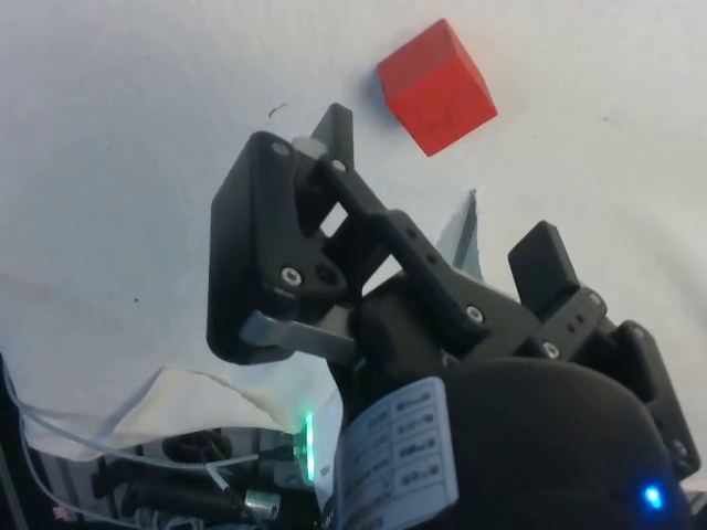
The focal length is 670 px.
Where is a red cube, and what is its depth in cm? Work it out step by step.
Location: (435, 91)
Edge pixels: (405, 44), (463, 135)
Apparent size = √((463 - 405)² + (135 - 44)²) = 108 px
True size ≈ 6.7 cm
Depth = focal length × true size / apparent size = 670 × 6.7 / 108 = 41.6 cm
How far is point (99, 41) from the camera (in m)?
0.409
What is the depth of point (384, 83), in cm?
40.6
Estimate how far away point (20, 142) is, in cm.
45.2
